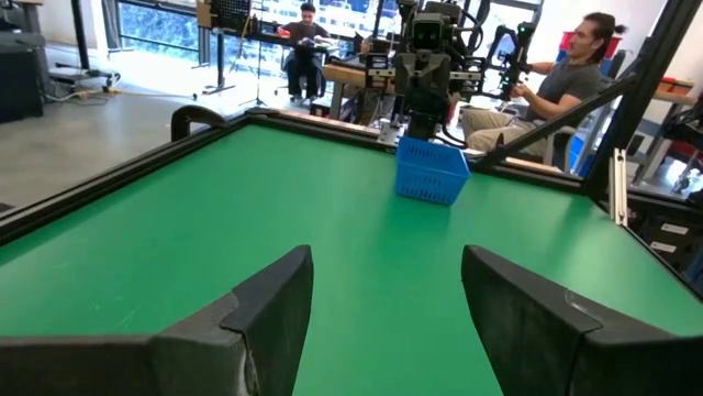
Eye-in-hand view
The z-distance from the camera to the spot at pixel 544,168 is 74 cm.
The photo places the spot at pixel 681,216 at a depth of 68 cm.
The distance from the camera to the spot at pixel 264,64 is 376 cm.
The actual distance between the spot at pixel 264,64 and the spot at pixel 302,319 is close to 408 cm.
